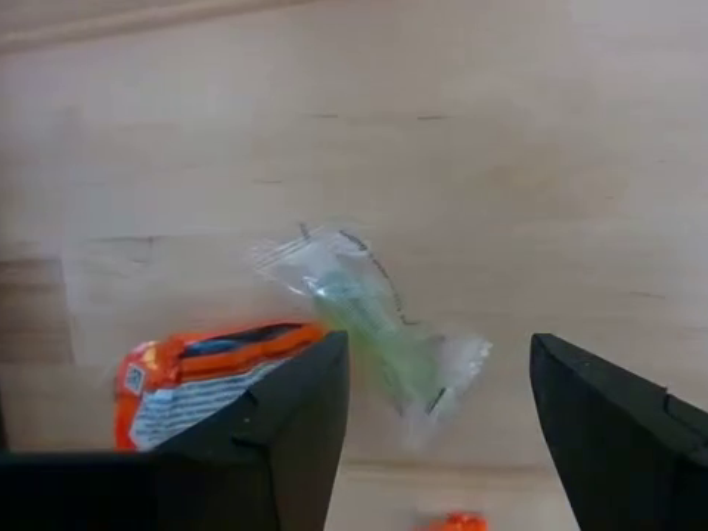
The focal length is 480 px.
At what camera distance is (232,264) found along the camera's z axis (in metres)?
0.16

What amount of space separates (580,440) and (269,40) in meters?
0.14

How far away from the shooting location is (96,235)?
0.556 ft

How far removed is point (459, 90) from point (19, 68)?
145 mm

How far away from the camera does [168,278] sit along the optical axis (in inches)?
6.48

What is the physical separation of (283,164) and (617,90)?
9.8cm

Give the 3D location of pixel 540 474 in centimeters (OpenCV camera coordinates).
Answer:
(5.8, 6.5, 14.2)

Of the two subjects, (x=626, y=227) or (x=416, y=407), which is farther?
(x=416, y=407)

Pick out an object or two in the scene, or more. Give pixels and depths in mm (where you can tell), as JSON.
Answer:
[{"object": "orange packet", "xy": [210, 375], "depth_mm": 145}, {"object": "clear-wrapped green candy", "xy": [370, 328]}]

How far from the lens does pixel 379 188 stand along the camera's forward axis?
0.14m

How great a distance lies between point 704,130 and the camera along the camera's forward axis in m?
0.12

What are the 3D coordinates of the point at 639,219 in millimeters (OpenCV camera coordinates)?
(80, -13, 126)

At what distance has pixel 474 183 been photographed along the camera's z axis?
0.14 meters

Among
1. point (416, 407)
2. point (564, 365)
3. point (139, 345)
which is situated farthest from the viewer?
point (139, 345)

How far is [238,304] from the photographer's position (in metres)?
0.16

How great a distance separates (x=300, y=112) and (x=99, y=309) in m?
0.10

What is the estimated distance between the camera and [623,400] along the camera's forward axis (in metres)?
0.07

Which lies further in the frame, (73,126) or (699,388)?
(73,126)
